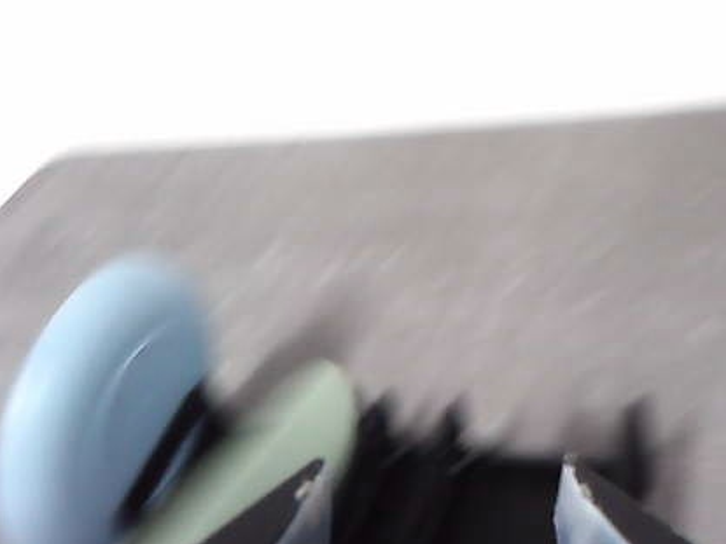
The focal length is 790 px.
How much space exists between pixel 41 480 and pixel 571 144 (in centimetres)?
53.3

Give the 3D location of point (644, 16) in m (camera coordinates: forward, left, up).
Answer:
(0.699, -0.250, 0.227)

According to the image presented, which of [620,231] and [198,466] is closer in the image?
[198,466]

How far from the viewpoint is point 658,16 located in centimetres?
69.4

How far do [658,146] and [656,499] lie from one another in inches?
14.16

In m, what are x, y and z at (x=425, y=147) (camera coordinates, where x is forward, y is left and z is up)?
(0.816, -0.065, 0.127)

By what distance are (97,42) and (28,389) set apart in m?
0.625

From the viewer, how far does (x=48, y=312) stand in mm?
817

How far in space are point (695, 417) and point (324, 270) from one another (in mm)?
358

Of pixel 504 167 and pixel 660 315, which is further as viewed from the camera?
pixel 504 167

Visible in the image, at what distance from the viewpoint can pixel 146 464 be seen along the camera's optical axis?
51.4cm

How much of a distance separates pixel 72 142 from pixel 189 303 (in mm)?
642

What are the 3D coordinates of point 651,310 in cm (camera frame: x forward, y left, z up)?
(56.6, -21.3, -2.8)

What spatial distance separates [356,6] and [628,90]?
0.277m

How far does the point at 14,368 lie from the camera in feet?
2.525

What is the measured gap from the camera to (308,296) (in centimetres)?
70.8

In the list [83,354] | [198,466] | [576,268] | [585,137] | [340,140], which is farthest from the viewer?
[340,140]

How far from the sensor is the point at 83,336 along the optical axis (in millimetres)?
440

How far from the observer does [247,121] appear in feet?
3.107

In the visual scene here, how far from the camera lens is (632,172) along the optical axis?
0.684 m

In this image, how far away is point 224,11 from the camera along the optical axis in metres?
0.857

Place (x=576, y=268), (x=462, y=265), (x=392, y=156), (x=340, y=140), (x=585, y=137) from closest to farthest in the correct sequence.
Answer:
(x=576, y=268) < (x=462, y=265) < (x=585, y=137) < (x=392, y=156) < (x=340, y=140)
